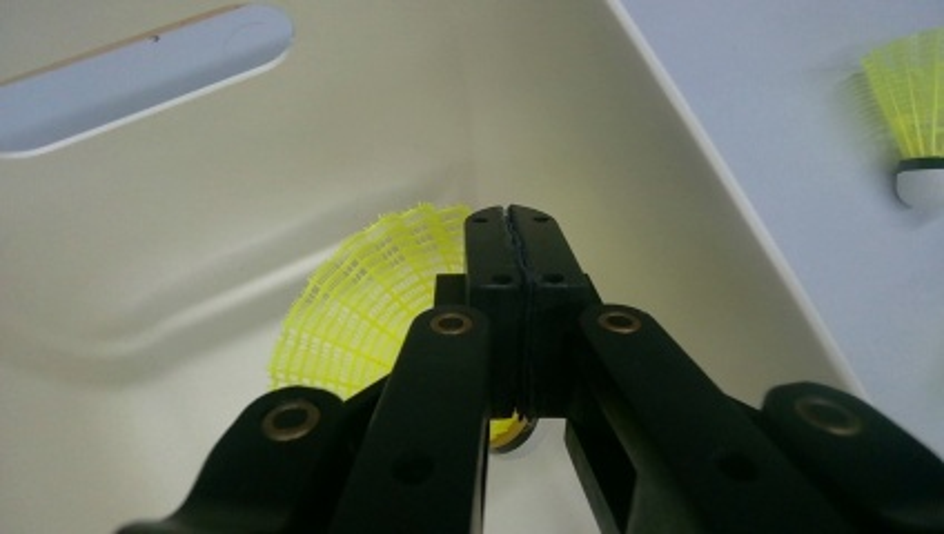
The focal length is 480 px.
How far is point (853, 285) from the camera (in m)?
0.242
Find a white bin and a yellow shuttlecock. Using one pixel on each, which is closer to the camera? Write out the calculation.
White bin: pixel (484, 105), depth ≈ 15.1 cm
Yellow shuttlecock: pixel (902, 65), depth ≈ 23.0 cm
Comparison: 15.1 < 23.0
Closer: white bin
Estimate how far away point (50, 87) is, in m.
0.222
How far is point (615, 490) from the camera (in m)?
0.070
